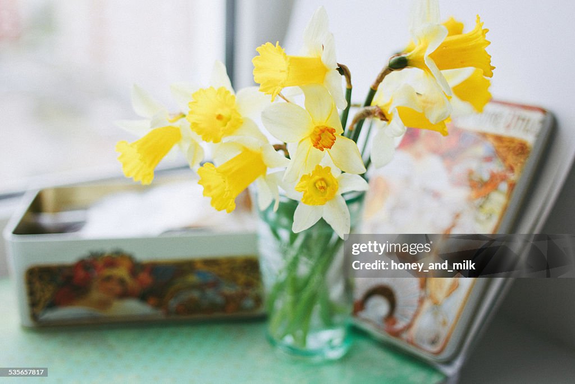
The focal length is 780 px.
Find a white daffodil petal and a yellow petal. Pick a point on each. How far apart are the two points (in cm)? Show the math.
White daffodil petal: pixel (316, 32), depth ≈ 45.0 cm
Yellow petal: pixel (285, 69), depth ≈ 44.1 cm
Offset across the image ≈ 2.9 cm
Depth offset = 45.0 - 44.1 = 0.9 cm
Total distance = √(offset across the image² + depth offset²) = √(2.9² + 0.9²) = 3.0 cm
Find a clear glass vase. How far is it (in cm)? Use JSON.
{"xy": [306, 283], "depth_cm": 58.0}
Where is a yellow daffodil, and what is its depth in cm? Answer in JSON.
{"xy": [312, 134], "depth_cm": 44.9}
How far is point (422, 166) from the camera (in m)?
0.637
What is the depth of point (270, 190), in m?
0.499
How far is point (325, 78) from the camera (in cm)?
45.3
